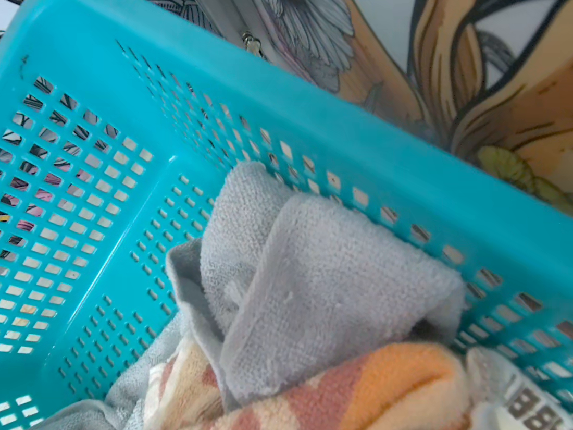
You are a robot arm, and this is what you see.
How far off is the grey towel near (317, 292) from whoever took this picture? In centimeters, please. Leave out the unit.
10.8
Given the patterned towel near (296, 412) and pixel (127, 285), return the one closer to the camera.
patterned towel near (296, 412)
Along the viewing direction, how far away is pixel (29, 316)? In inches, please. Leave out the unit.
8.8
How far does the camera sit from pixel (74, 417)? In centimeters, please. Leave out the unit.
19.5
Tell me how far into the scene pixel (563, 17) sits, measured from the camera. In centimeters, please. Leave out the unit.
8.1
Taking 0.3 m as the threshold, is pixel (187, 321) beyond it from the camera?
No.
